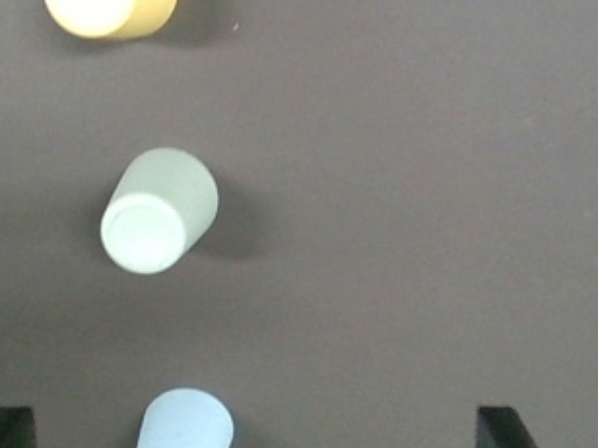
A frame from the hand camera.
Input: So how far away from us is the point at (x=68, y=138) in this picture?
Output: 22.0 in
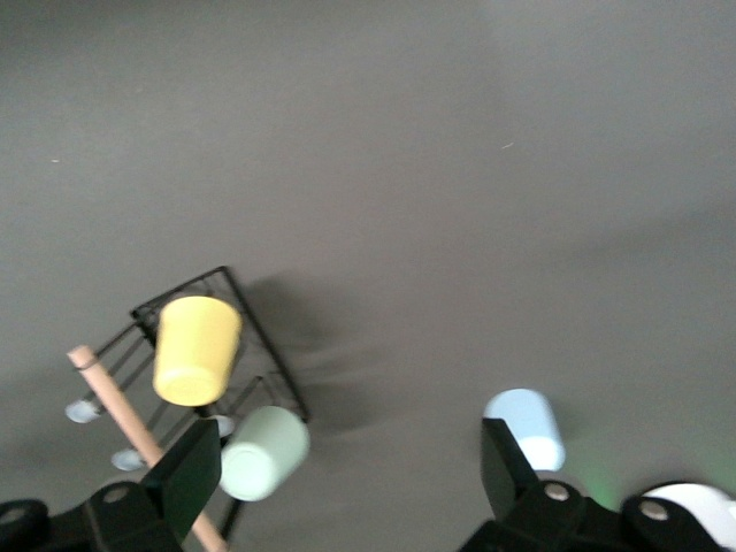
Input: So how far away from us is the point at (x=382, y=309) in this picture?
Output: 20.9 in
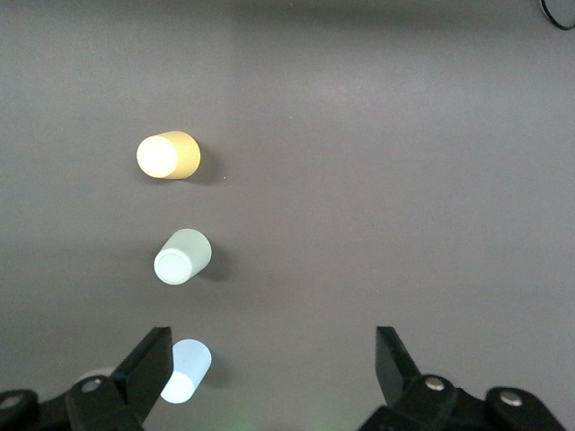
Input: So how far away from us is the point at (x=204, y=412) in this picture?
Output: 25.8 in
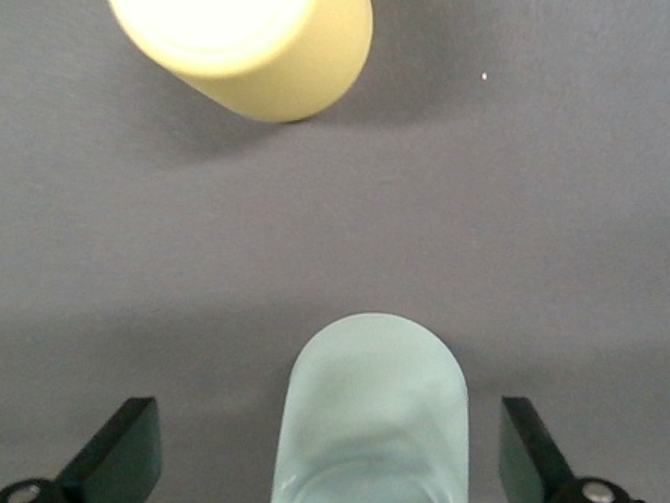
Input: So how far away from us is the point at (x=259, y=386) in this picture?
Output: 9.9 in
